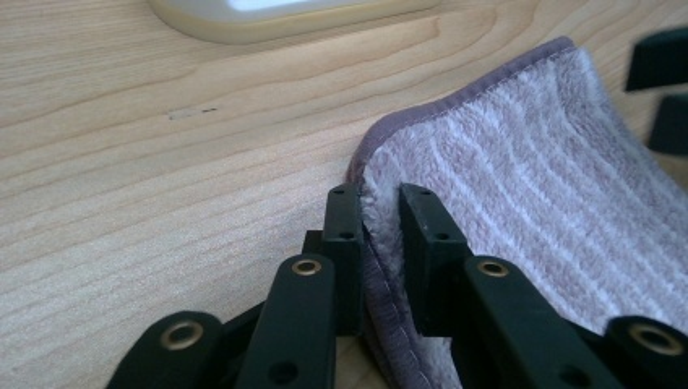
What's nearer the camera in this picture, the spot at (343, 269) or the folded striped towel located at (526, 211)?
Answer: the spot at (343, 269)
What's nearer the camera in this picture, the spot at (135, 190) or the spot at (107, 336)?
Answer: the spot at (107, 336)
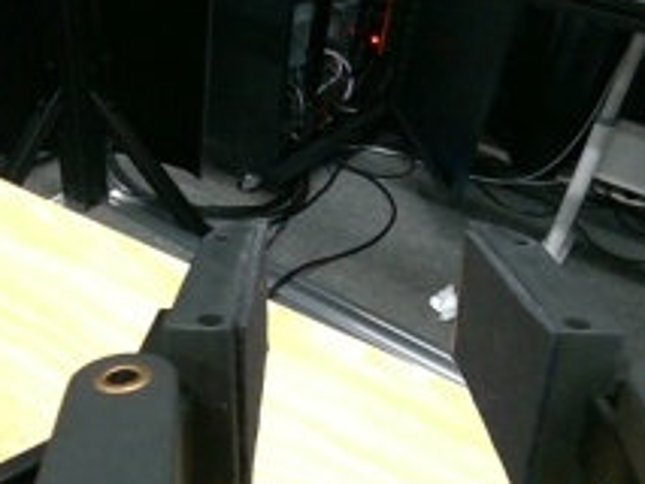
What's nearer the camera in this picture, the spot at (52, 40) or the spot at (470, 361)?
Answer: the spot at (470, 361)
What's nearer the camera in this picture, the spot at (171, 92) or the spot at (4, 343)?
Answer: the spot at (4, 343)
